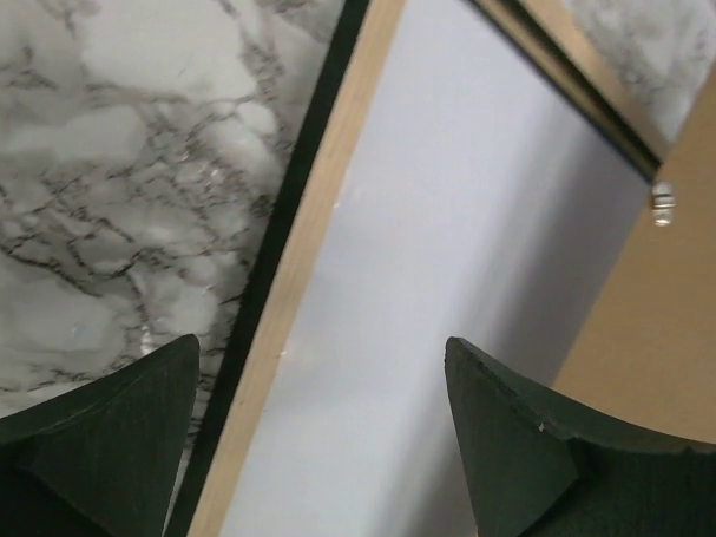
> The small metal clip at x=662, y=194 sideways from the fingers: how far? Roughly is fine. Reply in plain English.
17 cm right to line up with the small metal clip at x=662, y=194.
> Ignoring left-right and up-down, how far ahead of the fingers along the gripper's axis is the small metal clip at x=662, y=194? Roughly is fine. Reply in plain English.
Still 11 cm.
